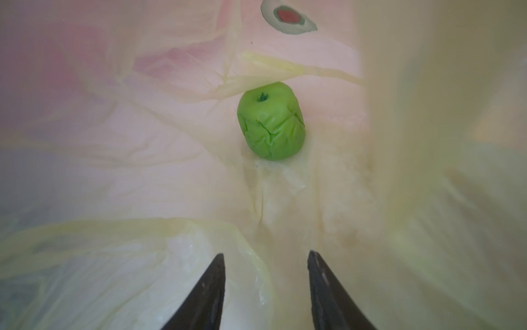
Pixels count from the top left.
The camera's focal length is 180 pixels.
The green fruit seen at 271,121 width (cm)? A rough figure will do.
7 cm

